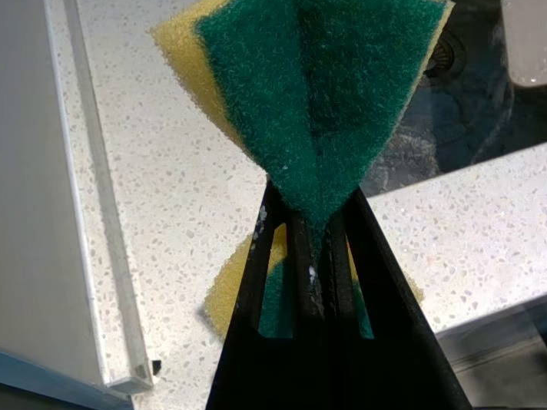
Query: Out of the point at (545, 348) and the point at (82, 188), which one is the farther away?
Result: The point at (545, 348)
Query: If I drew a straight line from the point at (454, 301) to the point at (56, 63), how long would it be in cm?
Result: ~31.2 cm
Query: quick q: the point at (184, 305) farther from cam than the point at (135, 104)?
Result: No
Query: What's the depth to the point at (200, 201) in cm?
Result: ~35.2 cm
